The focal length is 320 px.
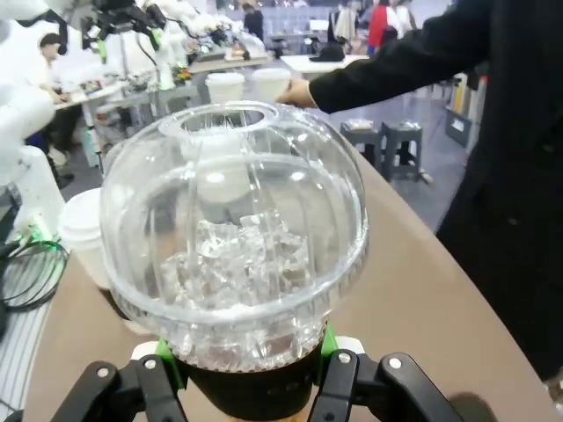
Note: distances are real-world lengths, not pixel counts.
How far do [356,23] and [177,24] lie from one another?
5.035 meters

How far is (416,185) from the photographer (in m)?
2.316

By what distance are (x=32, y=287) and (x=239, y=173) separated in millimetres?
785

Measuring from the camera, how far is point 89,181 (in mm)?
2528

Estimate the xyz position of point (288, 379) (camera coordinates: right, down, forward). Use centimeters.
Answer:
(0.2, 6.0, 11.0)

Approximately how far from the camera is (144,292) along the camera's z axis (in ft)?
0.279

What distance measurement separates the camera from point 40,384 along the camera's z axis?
0.875 ft

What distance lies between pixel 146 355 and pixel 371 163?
7.958 feet

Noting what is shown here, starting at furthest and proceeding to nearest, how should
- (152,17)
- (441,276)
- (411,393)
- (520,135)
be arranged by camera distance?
1. (152,17)
2. (441,276)
3. (520,135)
4. (411,393)

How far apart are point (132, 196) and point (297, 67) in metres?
1.907

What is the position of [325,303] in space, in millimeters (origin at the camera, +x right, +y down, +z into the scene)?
(13, 25, 93)

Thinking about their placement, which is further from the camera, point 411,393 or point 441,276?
point 441,276

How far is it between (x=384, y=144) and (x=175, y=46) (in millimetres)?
1850

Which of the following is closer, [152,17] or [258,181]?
[258,181]

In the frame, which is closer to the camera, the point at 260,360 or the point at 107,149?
the point at 260,360

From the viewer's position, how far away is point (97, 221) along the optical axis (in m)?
0.245

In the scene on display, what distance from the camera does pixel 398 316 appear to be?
34.7 cm

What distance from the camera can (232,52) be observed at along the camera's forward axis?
2.365m

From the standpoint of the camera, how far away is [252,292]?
8.6 cm

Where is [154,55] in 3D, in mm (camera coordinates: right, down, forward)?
(-939, -1207, 2003)

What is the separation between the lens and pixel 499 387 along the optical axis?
9.84 inches

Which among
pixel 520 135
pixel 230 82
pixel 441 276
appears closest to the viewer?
pixel 520 135

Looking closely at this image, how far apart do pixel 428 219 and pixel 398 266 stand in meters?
1.744
